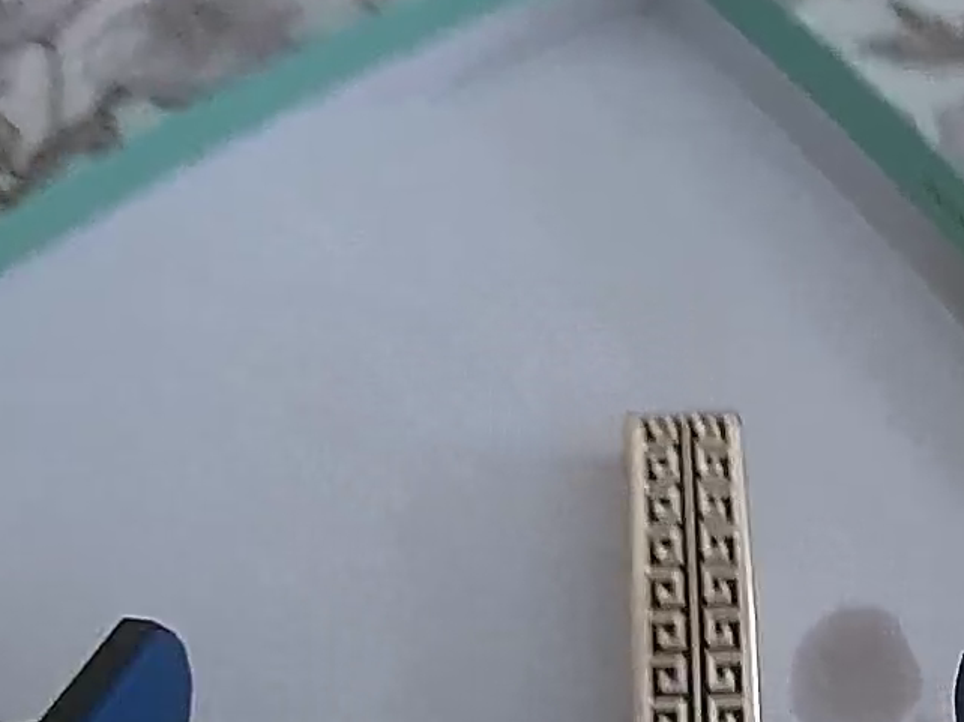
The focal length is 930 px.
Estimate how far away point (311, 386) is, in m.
0.186
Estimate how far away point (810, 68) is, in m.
0.192
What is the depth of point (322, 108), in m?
0.208
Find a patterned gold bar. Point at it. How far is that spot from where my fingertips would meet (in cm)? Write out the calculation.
Where the fingertips would meet: pixel (572, 610), depth ≈ 12.9 cm
Patterned gold bar: pixel (695, 652), depth ≈ 13.9 cm
Ahead = object depth - fingertip depth = 13.9 - 12.9 = 1.0 cm
Right of the fingertips ≈ 2.0 cm
Down from the fingertips ≈ 1.0 cm
Straight-line distance = √(ahead² + right² + down²) = √(1.0² + 2.0² + 1.0²) = 2.4 cm
